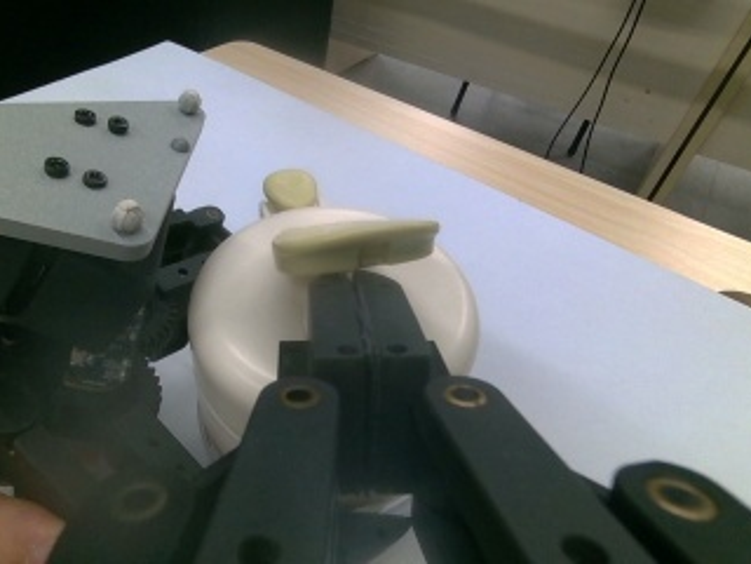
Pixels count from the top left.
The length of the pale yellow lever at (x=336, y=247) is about 3.3 centimeters.
